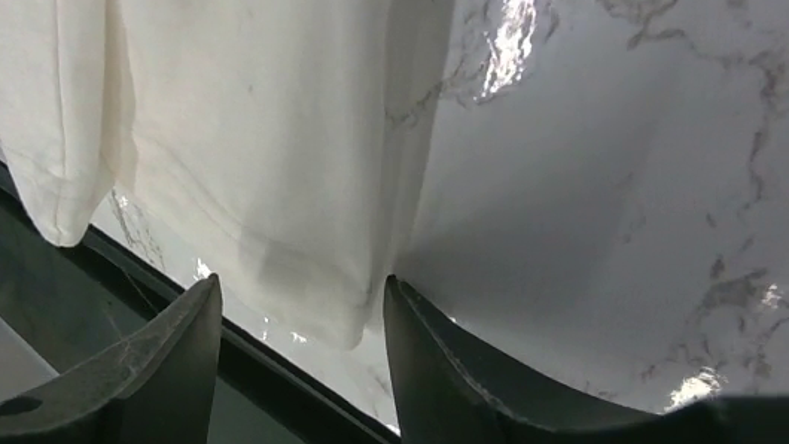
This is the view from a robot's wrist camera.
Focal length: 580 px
Moving forward 10 cm along where it's aimed, does the hand stay short of the white cloth @ (158,23)? -> No.
how far is the white cloth @ (158,23) off the gripper centerline, left or right? Report lengths in cm. -> It comes to 3.9 cm left.
